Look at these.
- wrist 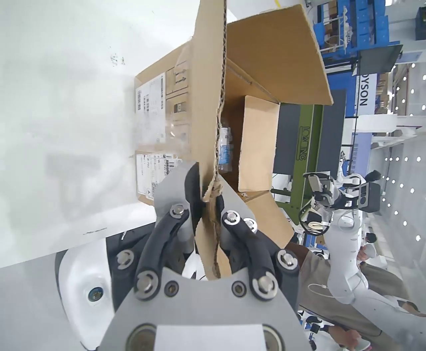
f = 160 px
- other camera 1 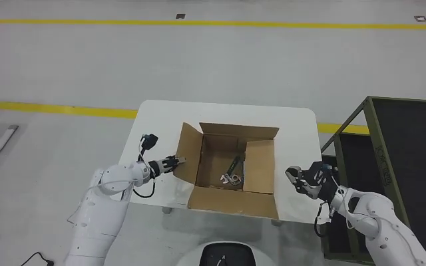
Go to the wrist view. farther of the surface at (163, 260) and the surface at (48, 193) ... surface at (48, 193)
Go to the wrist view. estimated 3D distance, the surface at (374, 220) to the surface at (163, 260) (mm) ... 7601
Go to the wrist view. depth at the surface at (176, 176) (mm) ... 106
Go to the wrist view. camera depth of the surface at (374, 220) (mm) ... 4953
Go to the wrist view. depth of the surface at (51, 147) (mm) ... 214
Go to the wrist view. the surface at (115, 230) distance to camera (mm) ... 300
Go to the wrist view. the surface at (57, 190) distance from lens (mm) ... 227
